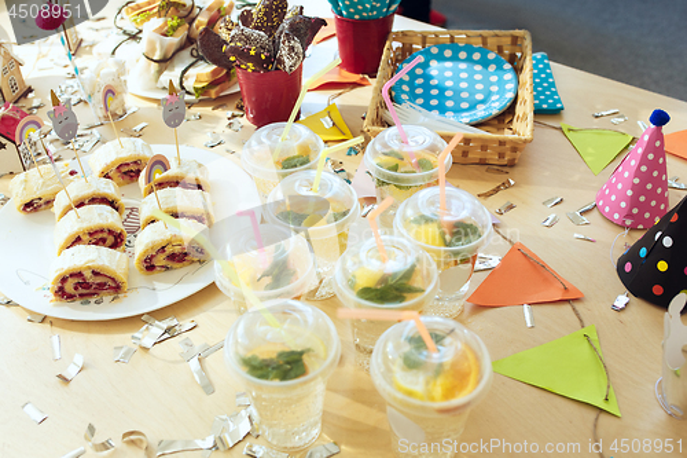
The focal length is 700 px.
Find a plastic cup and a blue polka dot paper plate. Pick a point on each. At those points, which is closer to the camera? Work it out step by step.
Plastic cup: pixel (285, 394), depth ≈ 60.2 cm
Blue polka dot paper plate: pixel (458, 83), depth ≈ 110.8 cm
Compare the depths: 60.2 < 110.8
Closer to the camera: plastic cup
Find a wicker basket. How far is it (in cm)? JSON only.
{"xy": [499, 125], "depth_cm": 105.2}
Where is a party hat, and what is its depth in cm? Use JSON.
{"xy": [639, 180], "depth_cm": 83.3}
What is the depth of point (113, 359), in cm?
75.3
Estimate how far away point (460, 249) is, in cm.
71.4
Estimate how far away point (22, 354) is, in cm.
76.1
